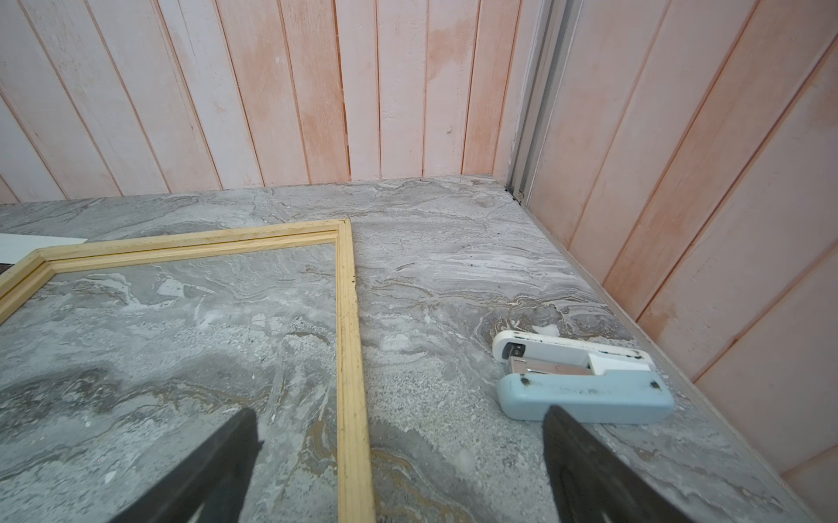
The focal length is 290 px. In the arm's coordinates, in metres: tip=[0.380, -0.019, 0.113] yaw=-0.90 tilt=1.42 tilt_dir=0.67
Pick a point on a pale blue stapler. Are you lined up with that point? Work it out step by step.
Pale blue stapler: at (603, 382)
Where the gripper would land, going straight down: below the image
Gap right in the image ≈ 0.129 m
Gap up in the image ≈ 0.056 m
Image right, in the arm's axes = (cos(yaw), sin(yaw)) = (cos(-0.90), sin(-0.90)) = (0.622, -0.783)
Image up, in the arm's axes = (-sin(yaw), cos(yaw)) = (0.783, 0.622)
Move = gap right × image right + gap up × image up = 0.129 × (0.622, -0.783) + 0.056 × (0.783, 0.622) = (0.124, -0.066) m
Target = tip + move = (0.380, -0.019) + (0.124, -0.066) = (0.504, -0.085) m
Length of the move = √(0.124² + (-0.066)²) = 0.140 m
Lined up (within 0.02 m)? 0.140 ≥ 0.02, so no
